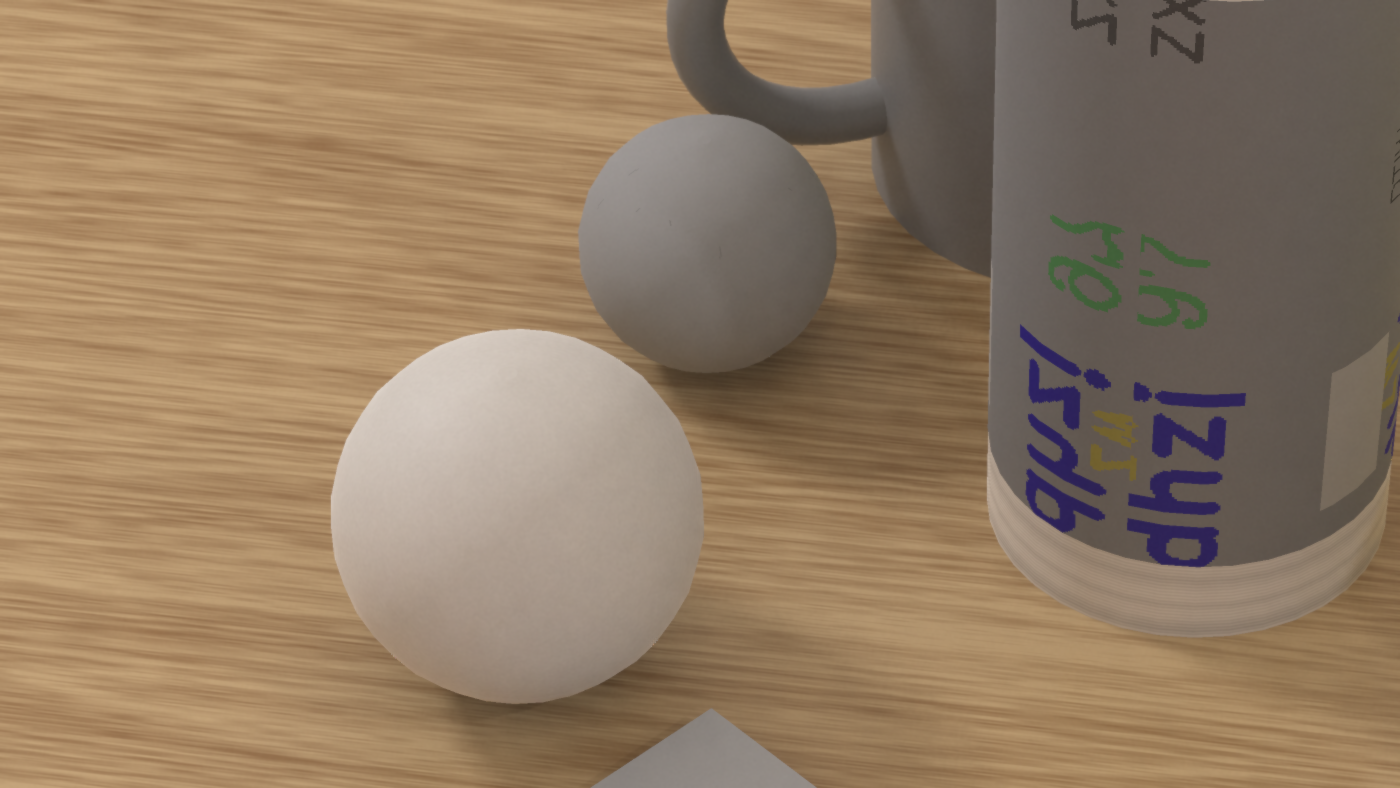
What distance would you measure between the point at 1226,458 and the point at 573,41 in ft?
0.640

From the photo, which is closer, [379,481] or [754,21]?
[379,481]

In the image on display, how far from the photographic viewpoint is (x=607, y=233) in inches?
28.39

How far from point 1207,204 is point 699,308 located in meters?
0.110

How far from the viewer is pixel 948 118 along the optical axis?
29.32 inches

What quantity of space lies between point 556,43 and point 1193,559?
191 millimetres

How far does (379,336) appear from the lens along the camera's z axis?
752 mm

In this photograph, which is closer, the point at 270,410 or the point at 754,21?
the point at 270,410

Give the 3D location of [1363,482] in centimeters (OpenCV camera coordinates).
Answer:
(10.3, 1.4, 68.6)

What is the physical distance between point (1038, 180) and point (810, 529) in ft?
0.287

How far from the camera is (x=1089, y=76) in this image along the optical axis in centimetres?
63.0

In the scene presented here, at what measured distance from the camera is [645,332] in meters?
0.723

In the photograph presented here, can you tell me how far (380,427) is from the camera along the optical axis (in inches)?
25.95

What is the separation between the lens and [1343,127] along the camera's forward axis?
0.632 meters

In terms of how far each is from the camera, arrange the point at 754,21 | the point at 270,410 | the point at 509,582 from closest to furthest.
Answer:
the point at 509,582 → the point at 270,410 → the point at 754,21

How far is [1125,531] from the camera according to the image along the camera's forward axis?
2.231ft

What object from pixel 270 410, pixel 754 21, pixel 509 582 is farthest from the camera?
pixel 754 21

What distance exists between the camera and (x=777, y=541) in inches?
27.98

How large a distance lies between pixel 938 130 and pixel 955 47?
0.019 meters

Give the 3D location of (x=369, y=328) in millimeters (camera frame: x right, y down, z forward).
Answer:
(-56, -11, 754)

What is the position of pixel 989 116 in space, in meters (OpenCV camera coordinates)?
(0.048, -0.046, 0.738)

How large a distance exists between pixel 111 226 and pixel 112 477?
67 mm
